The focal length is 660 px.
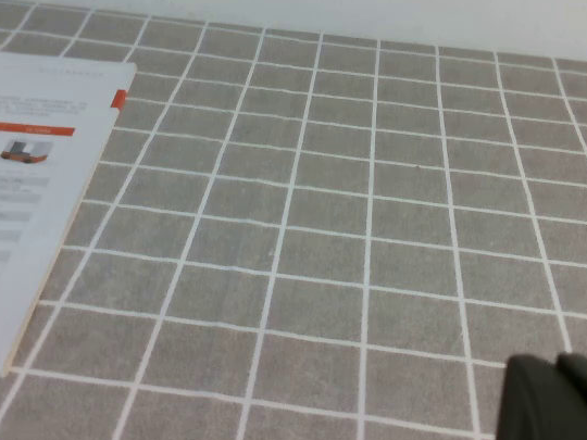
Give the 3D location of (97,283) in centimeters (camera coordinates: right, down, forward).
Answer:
(-9.6, 3.1, 32.3)

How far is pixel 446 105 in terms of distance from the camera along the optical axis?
487 millimetres

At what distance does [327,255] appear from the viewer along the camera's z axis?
0.351 m

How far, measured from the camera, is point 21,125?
419 mm

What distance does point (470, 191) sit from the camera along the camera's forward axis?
0.407 meters

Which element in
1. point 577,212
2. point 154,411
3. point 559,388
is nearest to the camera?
point 559,388

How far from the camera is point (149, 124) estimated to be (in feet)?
1.427

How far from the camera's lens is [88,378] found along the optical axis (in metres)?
0.280

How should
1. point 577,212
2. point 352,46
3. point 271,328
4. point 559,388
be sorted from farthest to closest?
point 352,46, point 577,212, point 271,328, point 559,388

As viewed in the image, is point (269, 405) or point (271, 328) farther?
point (271, 328)

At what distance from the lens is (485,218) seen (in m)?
0.387

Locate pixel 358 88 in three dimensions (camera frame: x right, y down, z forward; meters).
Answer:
(0.048, -0.098, 0.495)

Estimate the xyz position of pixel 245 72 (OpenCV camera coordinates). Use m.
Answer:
(-0.037, -0.112, 0.500)

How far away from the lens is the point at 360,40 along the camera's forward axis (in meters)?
0.556

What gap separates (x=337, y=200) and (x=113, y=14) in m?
0.291

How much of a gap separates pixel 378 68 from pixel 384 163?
13.0 cm

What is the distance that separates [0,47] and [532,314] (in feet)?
1.361

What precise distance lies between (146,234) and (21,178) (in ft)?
0.283

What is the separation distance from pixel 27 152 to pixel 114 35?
16.8 centimetres

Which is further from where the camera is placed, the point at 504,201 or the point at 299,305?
the point at 504,201

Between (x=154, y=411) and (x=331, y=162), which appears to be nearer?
(x=154, y=411)

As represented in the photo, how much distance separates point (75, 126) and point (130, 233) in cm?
11.1

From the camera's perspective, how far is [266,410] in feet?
0.905
